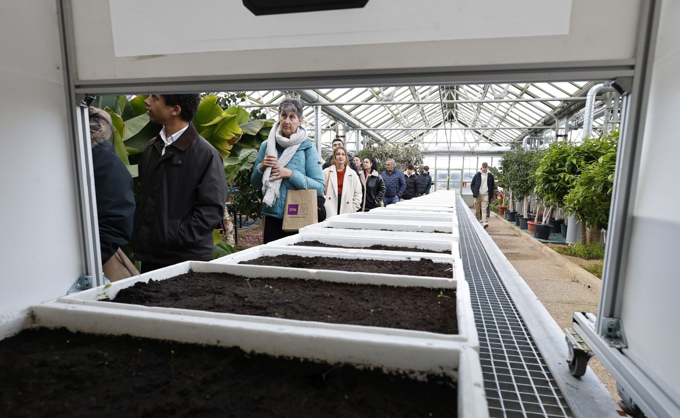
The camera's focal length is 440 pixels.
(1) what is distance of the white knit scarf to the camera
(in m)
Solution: 2.64 m
